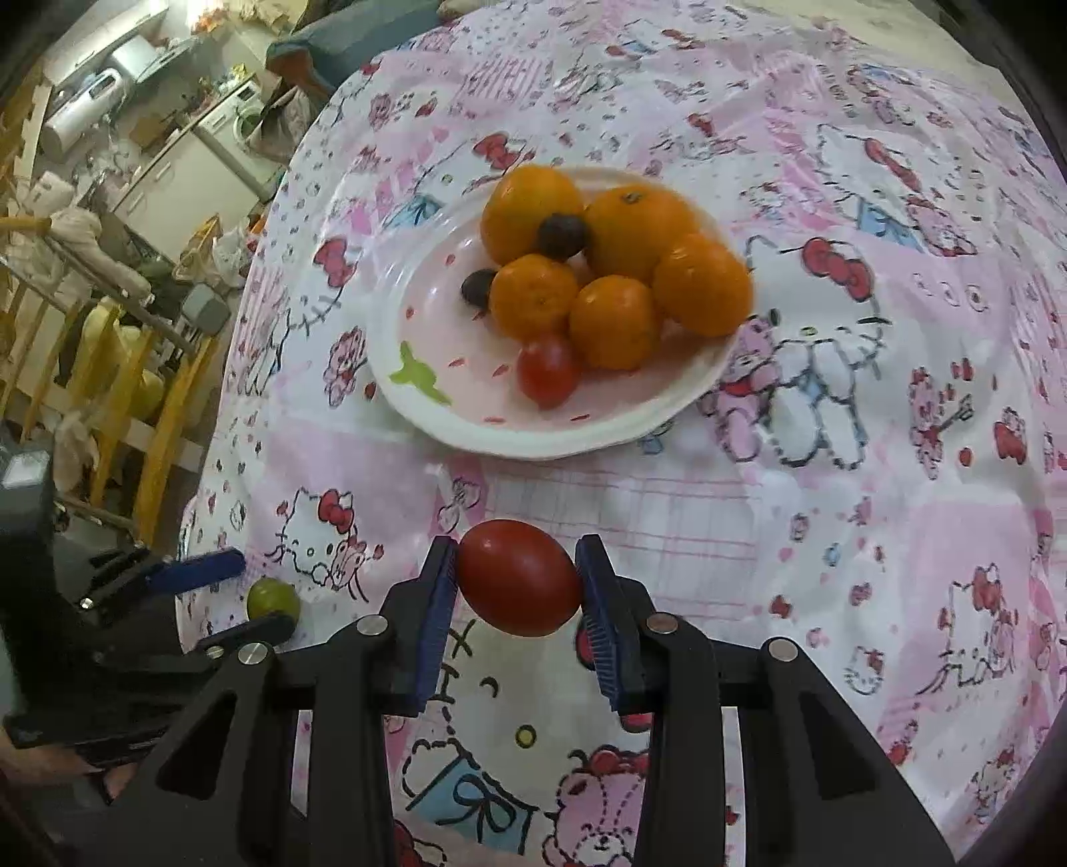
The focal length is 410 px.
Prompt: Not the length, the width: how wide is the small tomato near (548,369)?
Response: ~0.028 meters

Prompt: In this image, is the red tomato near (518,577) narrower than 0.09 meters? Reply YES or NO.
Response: YES

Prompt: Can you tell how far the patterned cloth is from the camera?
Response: ~0.114 meters

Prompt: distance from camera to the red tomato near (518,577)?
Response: ~0.105 meters

